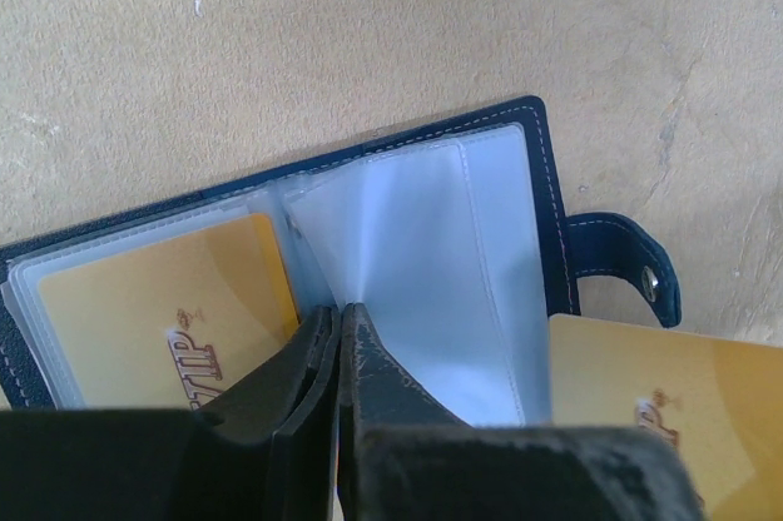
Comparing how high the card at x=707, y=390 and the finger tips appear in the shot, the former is lower.
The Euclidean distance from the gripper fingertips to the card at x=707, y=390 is 9 centimetres.
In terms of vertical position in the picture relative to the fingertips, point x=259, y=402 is further down.
